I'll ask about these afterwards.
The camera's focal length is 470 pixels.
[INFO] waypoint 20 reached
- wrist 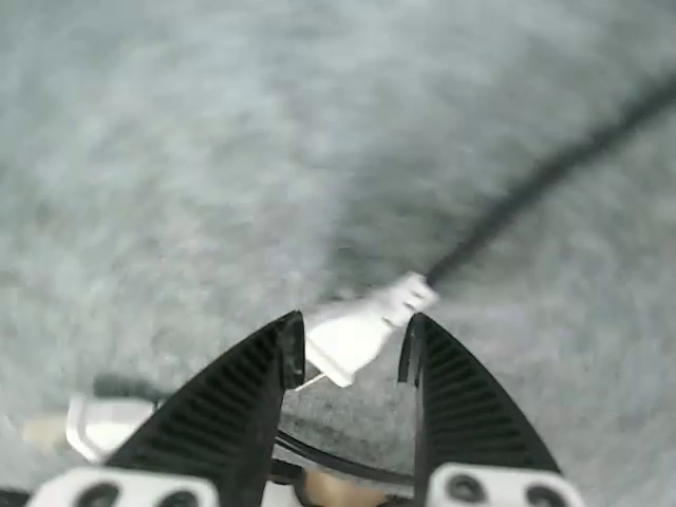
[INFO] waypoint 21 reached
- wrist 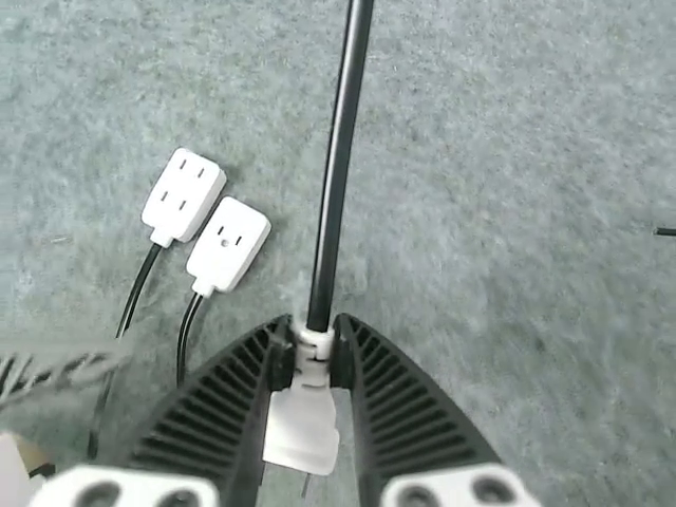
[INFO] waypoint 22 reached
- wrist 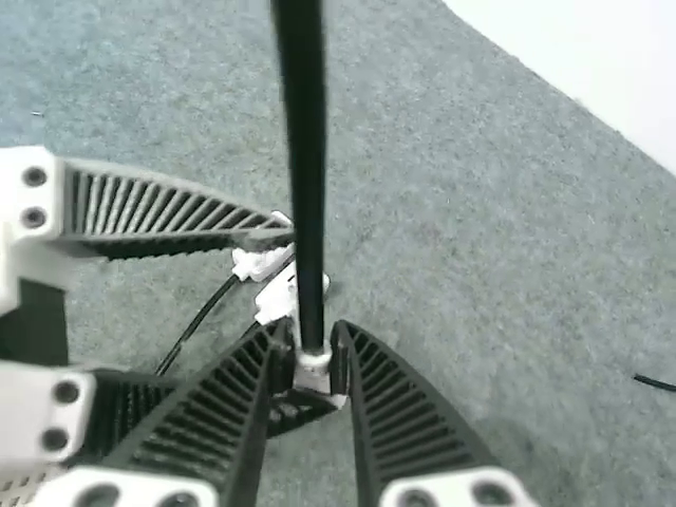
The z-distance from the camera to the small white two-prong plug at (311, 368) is 12.7 centimetres.
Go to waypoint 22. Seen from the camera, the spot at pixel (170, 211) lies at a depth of 14.3 centimetres.
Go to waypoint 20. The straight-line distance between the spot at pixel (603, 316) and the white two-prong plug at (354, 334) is 7.4 centimetres.
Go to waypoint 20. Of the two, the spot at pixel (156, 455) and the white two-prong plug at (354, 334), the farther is the white two-prong plug at (354, 334).
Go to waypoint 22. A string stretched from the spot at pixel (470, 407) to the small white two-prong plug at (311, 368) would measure 23.7 centimetres.
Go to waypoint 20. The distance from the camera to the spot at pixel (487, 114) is 11.3 centimetres.
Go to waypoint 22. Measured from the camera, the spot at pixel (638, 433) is 33.1 centimetres away.
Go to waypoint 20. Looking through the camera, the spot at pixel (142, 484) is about 7.3 centimetres away.
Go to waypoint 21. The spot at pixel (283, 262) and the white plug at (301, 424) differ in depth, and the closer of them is the white plug at (301, 424).
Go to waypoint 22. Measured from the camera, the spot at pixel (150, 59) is 42.0 centimetres away.
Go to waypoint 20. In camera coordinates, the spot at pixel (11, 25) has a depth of 10.5 centimetres.
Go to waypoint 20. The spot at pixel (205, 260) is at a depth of 13.5 centimetres.
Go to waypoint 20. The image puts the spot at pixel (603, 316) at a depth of 14.2 centimetres.
